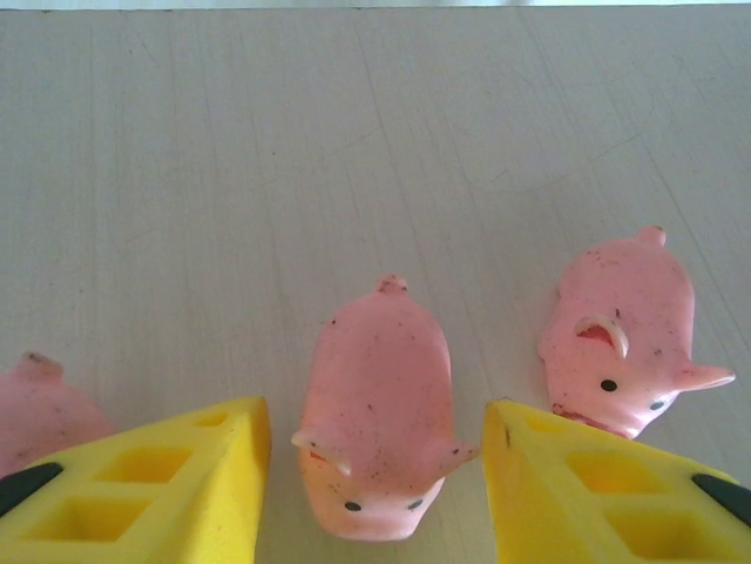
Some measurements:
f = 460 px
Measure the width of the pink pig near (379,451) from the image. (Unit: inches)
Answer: 1.2
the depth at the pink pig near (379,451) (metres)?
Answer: 0.080
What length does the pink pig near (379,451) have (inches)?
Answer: 1.9
